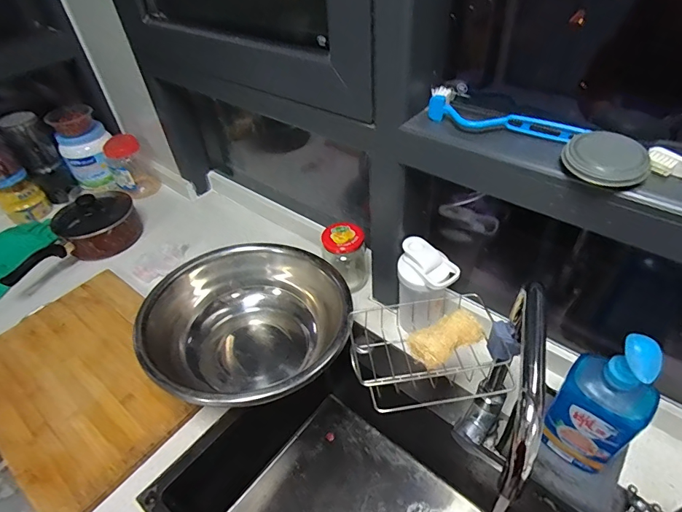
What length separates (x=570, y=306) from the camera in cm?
76.8

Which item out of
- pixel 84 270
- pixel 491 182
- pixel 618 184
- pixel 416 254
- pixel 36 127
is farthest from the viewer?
pixel 36 127

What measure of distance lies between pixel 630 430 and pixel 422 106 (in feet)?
1.54

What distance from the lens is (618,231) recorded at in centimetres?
43.8

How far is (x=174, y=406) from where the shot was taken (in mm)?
655

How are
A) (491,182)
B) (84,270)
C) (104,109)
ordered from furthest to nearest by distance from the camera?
(104,109)
(84,270)
(491,182)

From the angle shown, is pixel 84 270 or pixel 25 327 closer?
pixel 25 327

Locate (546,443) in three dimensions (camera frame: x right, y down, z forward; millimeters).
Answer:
(297, 270, 584)

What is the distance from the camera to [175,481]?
2.008 ft

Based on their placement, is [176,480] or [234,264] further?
[234,264]

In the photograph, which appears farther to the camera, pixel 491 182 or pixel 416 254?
pixel 416 254

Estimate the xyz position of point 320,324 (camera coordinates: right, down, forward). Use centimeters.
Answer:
(-3.5, 12.1, 72.6)

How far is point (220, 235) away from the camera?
3.500 ft

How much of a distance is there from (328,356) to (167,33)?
29.18 inches

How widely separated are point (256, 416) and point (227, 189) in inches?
25.57

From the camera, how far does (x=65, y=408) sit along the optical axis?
68.8 cm

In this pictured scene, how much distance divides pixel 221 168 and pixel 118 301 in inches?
18.11

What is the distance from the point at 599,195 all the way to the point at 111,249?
965 mm

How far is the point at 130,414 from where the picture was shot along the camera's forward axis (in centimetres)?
66.8

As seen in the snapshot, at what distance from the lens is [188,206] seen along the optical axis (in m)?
1.10

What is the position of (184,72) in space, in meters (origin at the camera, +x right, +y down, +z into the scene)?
(-0.358, -0.420, 0.943)

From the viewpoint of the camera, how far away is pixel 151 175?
44.87 inches

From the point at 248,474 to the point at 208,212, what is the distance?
648mm
